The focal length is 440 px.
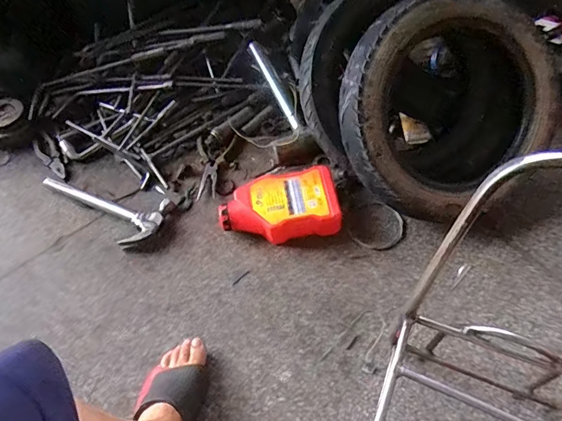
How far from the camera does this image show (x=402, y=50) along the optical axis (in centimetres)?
69.0

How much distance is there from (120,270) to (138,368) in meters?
0.187

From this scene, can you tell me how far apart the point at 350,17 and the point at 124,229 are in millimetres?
565

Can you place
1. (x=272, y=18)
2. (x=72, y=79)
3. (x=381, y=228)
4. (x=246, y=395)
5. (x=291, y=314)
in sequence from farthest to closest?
(x=272, y=18), (x=72, y=79), (x=381, y=228), (x=291, y=314), (x=246, y=395)

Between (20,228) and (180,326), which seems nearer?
(180,326)

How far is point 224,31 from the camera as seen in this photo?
1.042 m

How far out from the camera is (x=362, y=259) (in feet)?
2.540

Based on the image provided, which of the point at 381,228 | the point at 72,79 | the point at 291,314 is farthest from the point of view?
the point at 72,79

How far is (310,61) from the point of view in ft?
2.516

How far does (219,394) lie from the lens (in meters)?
0.666

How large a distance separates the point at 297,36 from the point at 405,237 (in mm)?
547

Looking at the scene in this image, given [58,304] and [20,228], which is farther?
[20,228]

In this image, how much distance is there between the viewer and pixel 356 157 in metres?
0.711

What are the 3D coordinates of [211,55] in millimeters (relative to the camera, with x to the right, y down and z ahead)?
(-166, -373, 1051)

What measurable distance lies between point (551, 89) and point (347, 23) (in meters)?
0.364

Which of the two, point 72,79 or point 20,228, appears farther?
point 72,79

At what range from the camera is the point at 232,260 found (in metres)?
0.795

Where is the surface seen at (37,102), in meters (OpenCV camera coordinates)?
(-0.556, -0.247, 1.001)

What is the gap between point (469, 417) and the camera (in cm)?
62.1

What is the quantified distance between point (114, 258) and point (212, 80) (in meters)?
0.466

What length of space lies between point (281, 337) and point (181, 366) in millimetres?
162

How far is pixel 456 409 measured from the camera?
62.5cm

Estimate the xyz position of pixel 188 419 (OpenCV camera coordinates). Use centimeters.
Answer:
(-13.5, 30.6, 64.3)
